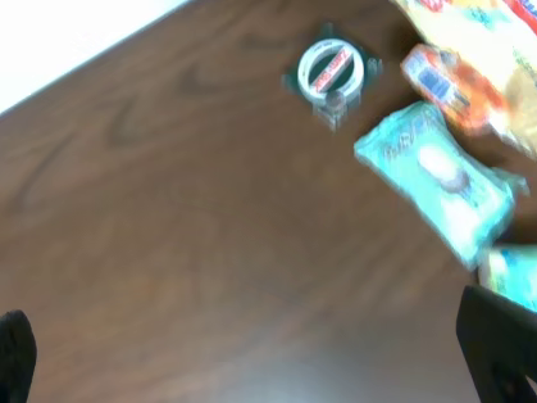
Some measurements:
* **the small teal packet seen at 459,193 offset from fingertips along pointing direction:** 22.3 cm
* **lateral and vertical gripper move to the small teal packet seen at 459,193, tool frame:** right 17.8 cm, then down 7.4 cm
